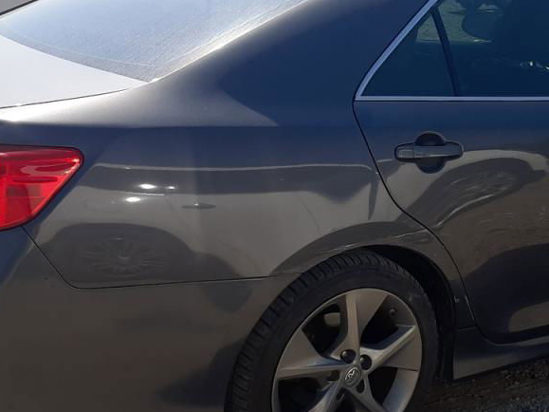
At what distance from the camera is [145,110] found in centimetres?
266

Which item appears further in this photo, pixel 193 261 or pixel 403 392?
pixel 403 392

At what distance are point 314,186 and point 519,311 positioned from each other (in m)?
0.99

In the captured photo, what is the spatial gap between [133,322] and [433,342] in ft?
3.35

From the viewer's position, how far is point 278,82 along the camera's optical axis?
9.31 ft

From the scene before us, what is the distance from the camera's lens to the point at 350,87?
294cm

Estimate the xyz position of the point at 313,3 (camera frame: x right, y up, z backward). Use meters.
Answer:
(0.12, 0.60, -3.02)

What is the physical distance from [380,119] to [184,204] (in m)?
0.67

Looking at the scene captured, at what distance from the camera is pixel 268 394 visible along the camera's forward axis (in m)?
2.86

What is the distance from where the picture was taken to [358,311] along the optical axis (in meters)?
2.98

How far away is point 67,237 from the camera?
254cm

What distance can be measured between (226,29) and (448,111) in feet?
2.36

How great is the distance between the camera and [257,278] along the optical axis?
273 cm

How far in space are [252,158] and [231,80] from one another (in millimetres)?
238

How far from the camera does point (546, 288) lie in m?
3.37

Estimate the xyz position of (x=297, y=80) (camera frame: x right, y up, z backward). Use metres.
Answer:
(0.07, 0.36, -2.87)

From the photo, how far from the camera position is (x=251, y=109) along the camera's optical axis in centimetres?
277

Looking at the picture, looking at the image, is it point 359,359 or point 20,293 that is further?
point 359,359

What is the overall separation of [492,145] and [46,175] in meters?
1.37

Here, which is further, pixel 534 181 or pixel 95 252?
pixel 534 181

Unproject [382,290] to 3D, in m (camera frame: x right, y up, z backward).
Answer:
(0.32, -0.25, -2.99)
